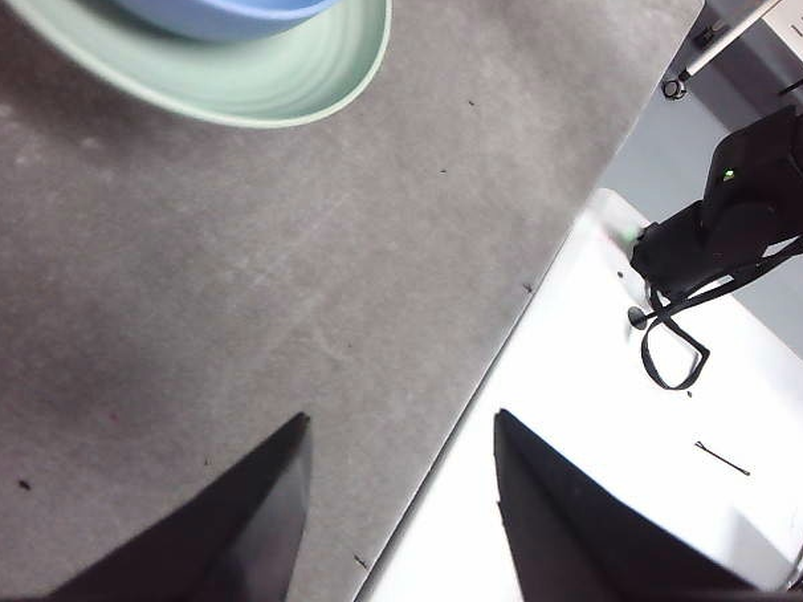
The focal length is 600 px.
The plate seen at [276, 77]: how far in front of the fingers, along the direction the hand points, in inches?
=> Approximately 9.4 inches
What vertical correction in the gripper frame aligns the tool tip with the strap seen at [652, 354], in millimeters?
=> Down by 145 millimeters
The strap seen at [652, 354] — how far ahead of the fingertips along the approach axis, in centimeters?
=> Approximately 31.6 centimeters
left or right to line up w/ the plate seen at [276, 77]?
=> Left
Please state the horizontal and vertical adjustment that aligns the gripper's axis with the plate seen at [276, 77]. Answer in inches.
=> Left by 2.8 inches / up by 2.4 inches
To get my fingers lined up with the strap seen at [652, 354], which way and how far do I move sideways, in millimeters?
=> Right by 192 millimeters
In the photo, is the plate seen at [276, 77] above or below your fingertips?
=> Above
